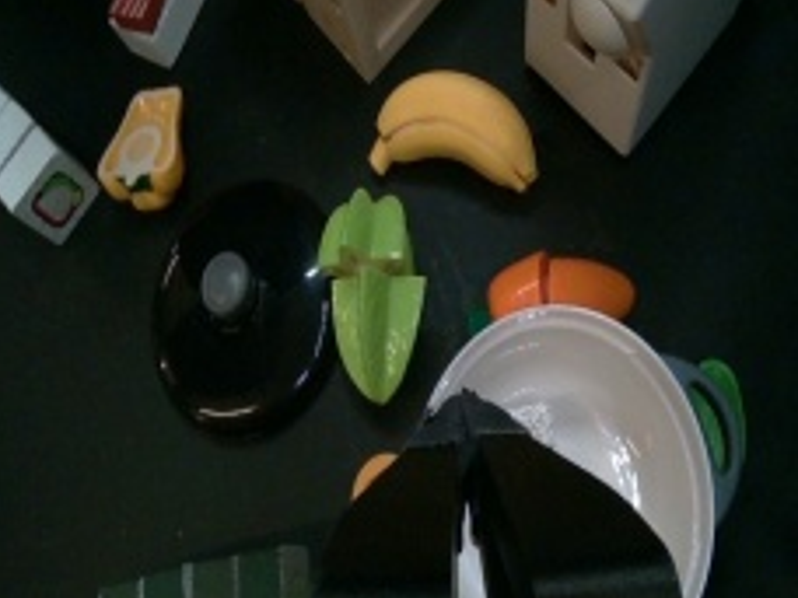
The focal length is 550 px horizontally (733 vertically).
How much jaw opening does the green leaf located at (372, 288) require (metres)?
My estimate is 0.045 m.
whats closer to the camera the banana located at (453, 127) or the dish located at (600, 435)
Closer: the dish
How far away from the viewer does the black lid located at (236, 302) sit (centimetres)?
Roughly 28.1 cm from the viewpoint.
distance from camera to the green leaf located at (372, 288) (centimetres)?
That's 26.0 cm.
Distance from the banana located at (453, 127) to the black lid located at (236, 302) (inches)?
Roughly 5.3 in.
